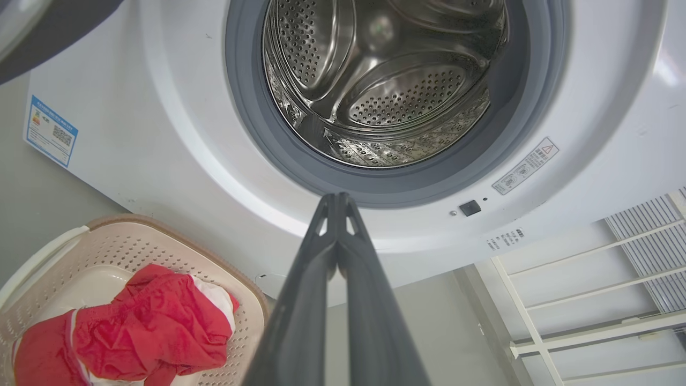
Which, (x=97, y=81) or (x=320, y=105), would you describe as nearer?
(x=97, y=81)

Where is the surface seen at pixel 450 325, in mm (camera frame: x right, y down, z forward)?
(517, 664, 1223)

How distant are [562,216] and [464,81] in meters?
0.432

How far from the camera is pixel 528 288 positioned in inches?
66.25

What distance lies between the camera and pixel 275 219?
0.414m

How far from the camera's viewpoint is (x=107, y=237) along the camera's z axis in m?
0.352

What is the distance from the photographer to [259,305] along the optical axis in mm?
432

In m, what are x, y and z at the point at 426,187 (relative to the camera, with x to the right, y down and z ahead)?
(0.116, 0.004, 0.356)

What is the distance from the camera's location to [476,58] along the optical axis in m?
0.595

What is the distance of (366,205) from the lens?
0.385 meters

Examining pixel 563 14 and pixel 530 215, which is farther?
pixel 530 215

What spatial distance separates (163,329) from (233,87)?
12.58 inches

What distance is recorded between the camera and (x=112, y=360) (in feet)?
0.978

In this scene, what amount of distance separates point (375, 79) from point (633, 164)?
0.510 metres

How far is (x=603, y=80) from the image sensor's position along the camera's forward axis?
24.3cm

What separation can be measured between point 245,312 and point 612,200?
54.4 cm

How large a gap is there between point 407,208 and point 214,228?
320 millimetres

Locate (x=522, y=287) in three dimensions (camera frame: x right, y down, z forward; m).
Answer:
(1.192, 0.675, 1.698)

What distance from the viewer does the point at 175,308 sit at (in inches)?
14.22

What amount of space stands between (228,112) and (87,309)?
30.6 centimetres

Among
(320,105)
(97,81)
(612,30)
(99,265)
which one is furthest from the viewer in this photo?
(320,105)

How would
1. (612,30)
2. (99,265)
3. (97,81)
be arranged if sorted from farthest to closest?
(99,265) > (97,81) > (612,30)

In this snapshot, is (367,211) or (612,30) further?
(367,211)
